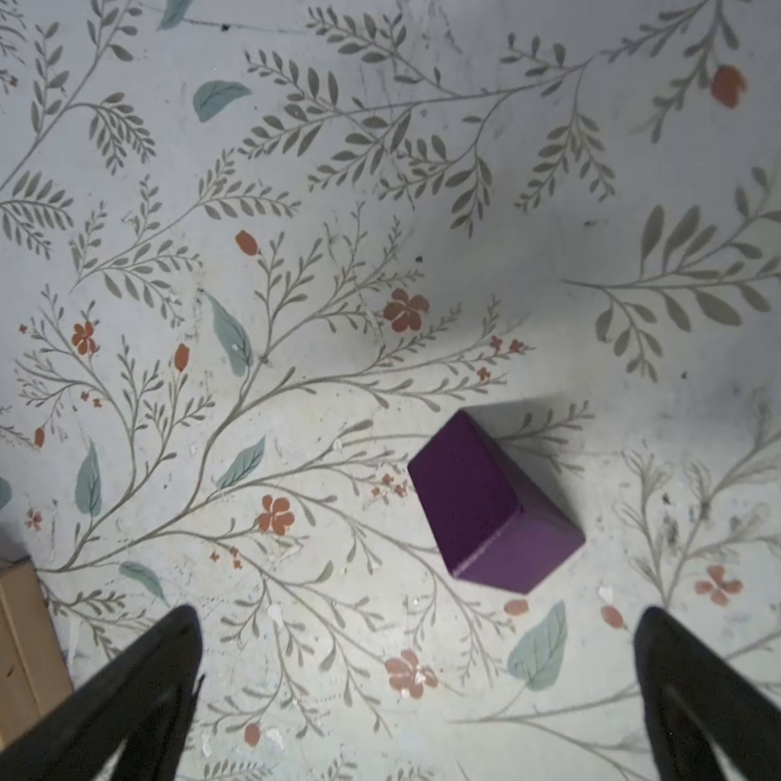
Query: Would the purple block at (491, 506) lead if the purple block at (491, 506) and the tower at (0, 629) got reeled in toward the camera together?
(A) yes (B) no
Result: (A) yes
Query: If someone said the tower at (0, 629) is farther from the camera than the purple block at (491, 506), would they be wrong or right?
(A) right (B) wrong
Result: (A) right
